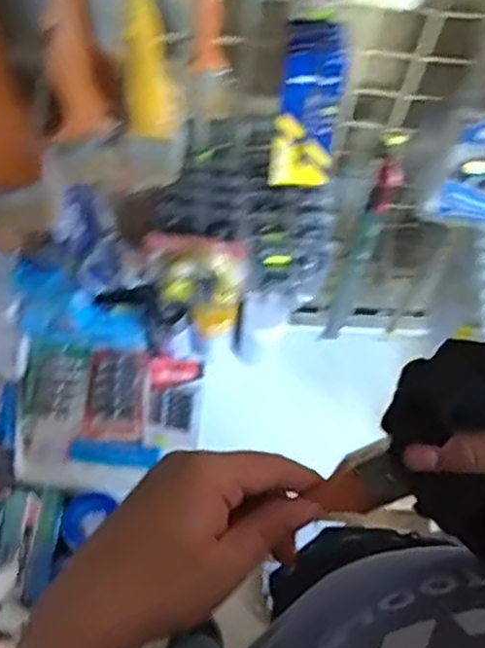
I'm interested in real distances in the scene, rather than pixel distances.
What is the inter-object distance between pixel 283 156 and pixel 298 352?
0.51 metres

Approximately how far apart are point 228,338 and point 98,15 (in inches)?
24.32

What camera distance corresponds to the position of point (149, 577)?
31.6cm

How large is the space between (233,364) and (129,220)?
404 mm

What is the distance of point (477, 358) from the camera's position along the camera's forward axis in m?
0.34

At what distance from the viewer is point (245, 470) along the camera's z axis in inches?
13.90

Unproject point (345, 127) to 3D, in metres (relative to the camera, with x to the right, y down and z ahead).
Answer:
(0.106, -0.202, 0.711)

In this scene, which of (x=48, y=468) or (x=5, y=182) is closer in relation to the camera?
(x=5, y=182)

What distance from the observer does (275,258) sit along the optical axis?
29.18 inches

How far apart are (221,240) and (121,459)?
1.510 feet

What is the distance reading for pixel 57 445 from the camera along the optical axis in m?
1.05

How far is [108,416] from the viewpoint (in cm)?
107.8

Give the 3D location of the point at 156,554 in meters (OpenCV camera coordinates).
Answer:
(-0.040, 0.107, 0.318)

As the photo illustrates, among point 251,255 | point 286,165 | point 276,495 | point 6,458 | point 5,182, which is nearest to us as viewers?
point 276,495

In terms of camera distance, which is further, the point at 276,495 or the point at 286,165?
the point at 286,165

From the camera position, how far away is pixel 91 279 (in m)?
0.86

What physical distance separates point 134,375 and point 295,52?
65.3 cm

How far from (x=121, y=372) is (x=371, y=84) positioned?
2.023 feet

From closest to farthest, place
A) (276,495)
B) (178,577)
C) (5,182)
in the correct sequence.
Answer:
(178,577) → (276,495) → (5,182)

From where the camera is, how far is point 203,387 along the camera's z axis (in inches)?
43.41

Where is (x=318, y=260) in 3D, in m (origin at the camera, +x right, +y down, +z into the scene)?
(0.081, -0.068, 0.736)

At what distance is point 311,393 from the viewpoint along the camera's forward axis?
113.1 cm

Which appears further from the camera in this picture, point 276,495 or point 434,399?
point 276,495
